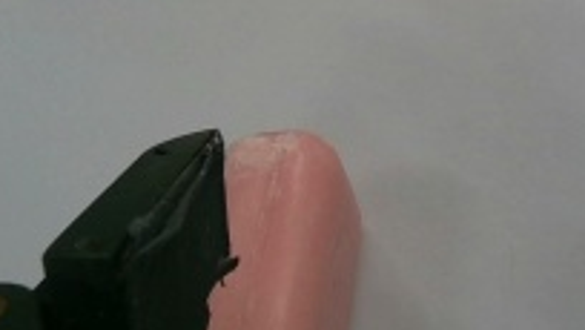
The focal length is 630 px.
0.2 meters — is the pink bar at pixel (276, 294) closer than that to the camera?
yes
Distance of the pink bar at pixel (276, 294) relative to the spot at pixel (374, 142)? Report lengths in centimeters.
8.6
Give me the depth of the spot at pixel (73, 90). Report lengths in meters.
0.250
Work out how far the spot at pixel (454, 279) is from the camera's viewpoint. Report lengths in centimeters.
18.1
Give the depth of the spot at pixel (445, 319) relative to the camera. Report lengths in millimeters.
177
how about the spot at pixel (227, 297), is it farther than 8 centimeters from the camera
yes
